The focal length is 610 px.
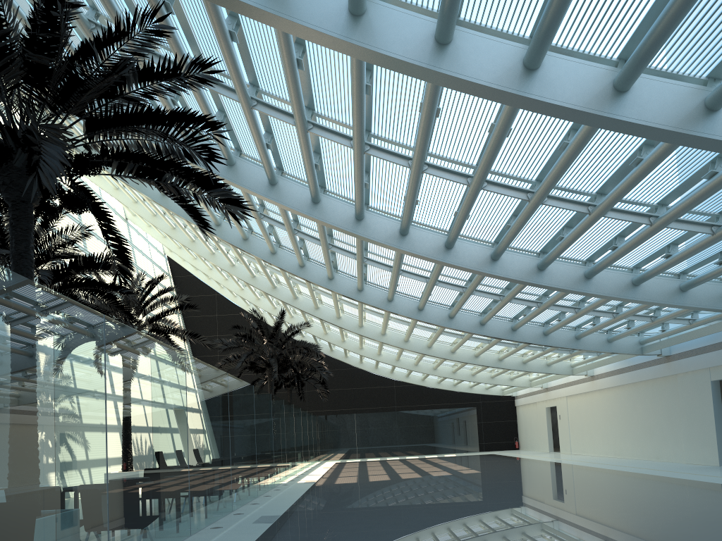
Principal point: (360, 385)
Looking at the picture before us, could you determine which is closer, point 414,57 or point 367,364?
point 414,57

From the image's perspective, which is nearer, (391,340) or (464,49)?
(464,49)

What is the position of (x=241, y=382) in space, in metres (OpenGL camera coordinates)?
(-2.56, 0.04, -13.18)

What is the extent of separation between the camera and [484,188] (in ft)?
31.3

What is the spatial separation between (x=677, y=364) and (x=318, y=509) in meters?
12.2

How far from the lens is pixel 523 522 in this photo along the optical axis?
869 centimetres

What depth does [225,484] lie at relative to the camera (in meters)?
11.1

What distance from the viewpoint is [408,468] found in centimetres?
2385

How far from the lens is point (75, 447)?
540 centimetres

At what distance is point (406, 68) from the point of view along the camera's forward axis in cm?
651

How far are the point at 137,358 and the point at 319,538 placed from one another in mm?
3325

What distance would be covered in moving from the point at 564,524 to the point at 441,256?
244 inches

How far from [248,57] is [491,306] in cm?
1000

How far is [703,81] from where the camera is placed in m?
6.47

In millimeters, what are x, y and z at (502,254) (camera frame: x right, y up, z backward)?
(2780, 2561, -12087)

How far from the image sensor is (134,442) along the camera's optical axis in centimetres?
680

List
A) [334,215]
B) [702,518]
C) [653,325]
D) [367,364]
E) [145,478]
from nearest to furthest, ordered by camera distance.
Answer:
[145,478]
[702,518]
[334,215]
[653,325]
[367,364]

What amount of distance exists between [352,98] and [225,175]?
527cm

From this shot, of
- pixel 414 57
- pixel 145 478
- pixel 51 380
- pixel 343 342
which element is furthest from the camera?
pixel 343 342

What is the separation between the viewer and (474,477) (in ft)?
57.9

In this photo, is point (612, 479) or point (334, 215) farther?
point (612, 479)

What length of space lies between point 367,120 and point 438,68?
306cm

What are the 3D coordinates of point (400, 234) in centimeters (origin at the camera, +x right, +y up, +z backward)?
(81, 304, -1246)
